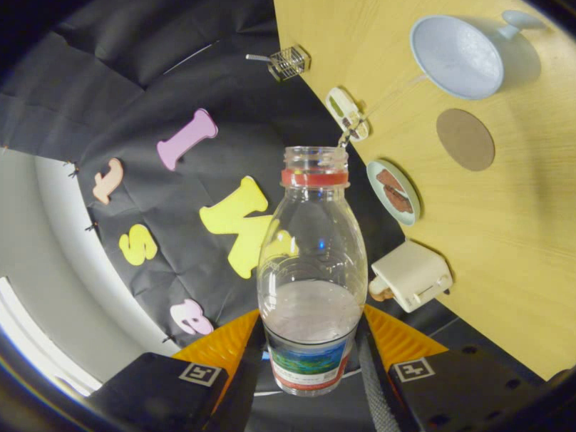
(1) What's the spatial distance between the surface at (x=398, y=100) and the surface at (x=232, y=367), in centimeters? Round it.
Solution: 41 cm
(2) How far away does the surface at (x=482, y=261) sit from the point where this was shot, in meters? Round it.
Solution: 0.30 m
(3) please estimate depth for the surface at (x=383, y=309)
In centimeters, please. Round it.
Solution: 79 cm
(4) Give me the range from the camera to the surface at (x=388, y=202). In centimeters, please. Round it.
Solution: 59 cm
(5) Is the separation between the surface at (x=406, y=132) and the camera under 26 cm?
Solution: Nope
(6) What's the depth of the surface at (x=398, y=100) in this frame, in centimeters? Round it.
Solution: 30 cm
